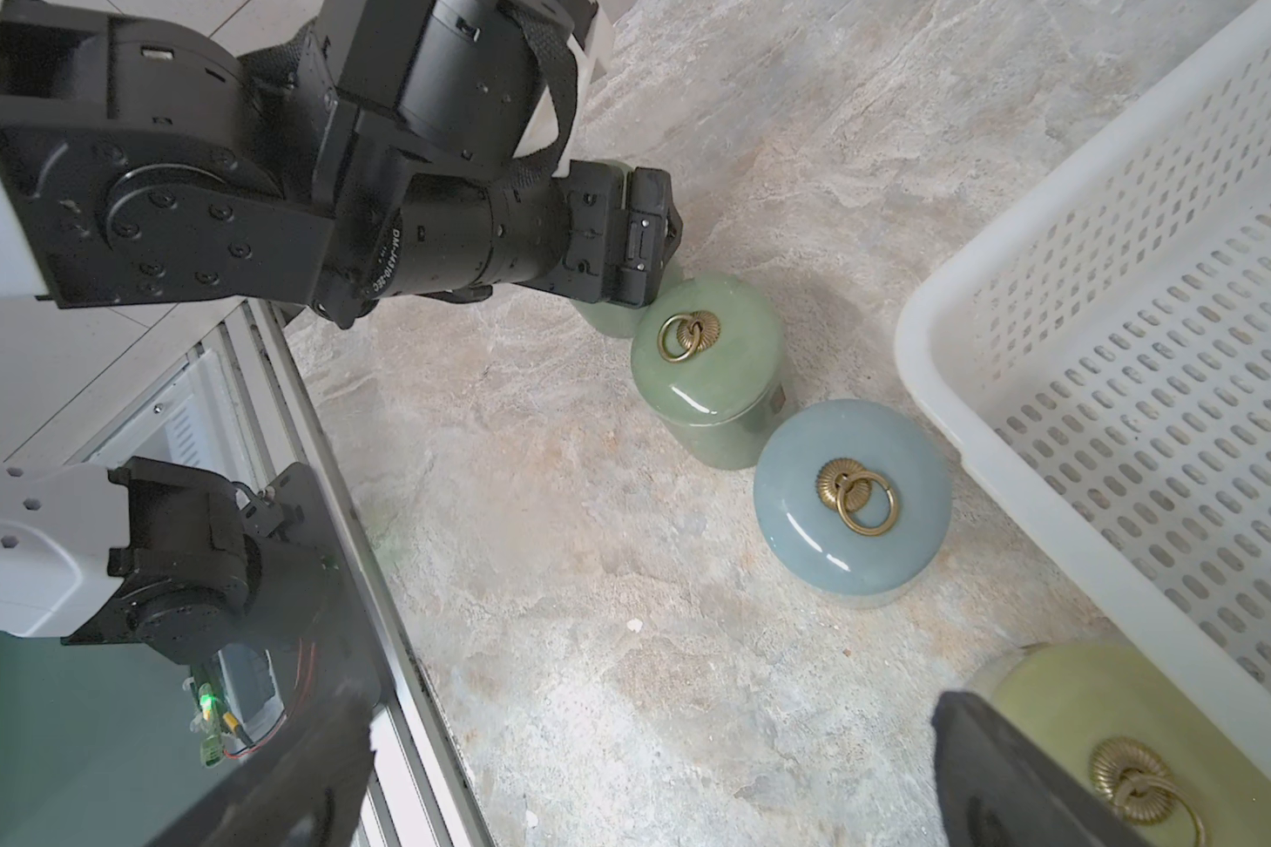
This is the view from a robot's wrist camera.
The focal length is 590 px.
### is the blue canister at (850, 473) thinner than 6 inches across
yes

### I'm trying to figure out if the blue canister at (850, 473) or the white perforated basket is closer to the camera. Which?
the blue canister

